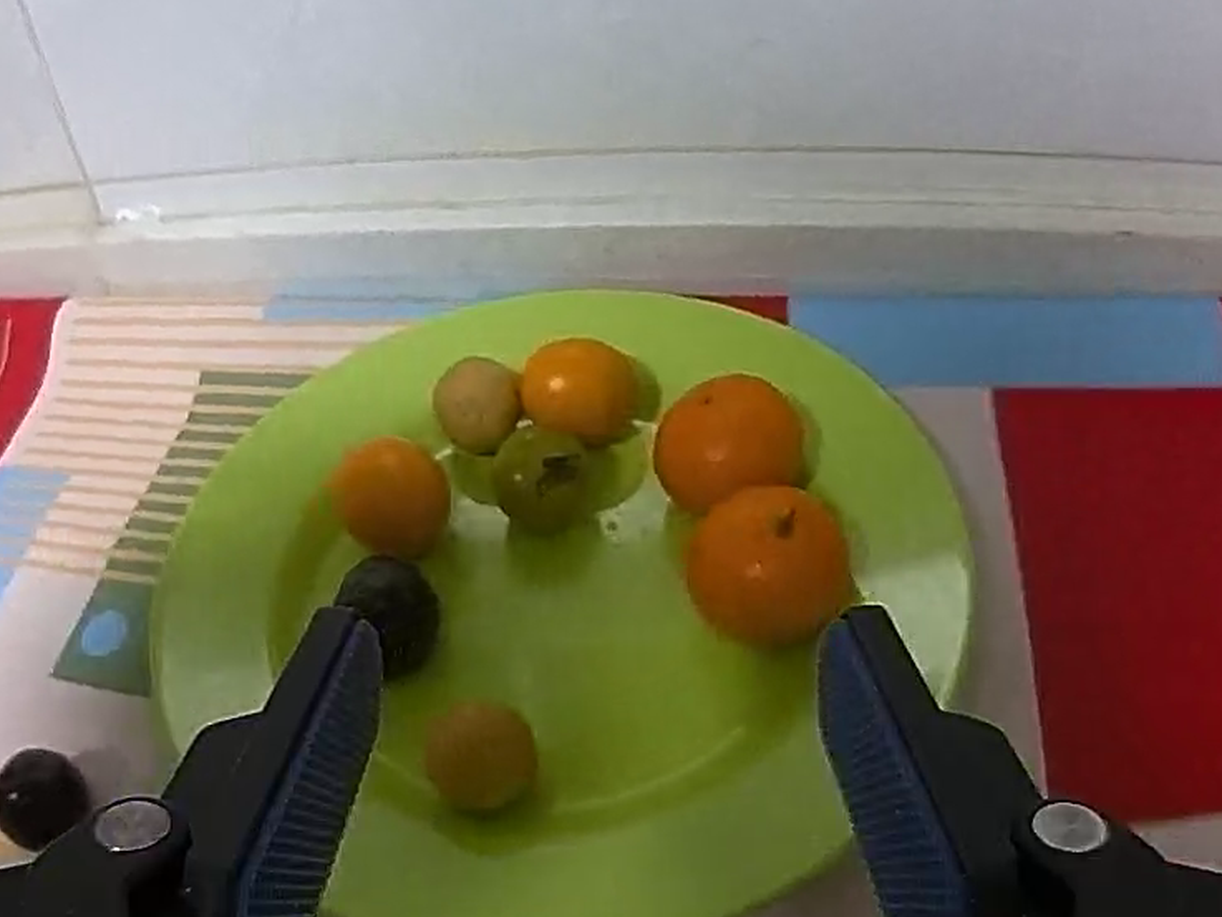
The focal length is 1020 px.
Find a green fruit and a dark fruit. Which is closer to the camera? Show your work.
Green fruit: pixel (543, 475), depth ≈ 27.2 cm
Dark fruit: pixel (403, 609), depth ≈ 24.3 cm
Depths: 24.3 < 27.2
Closer to the camera: dark fruit
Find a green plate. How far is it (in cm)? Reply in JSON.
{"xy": [680, 805], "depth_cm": 21.1}
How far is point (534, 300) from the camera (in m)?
0.340
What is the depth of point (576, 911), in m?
0.189
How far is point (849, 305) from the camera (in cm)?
33.1
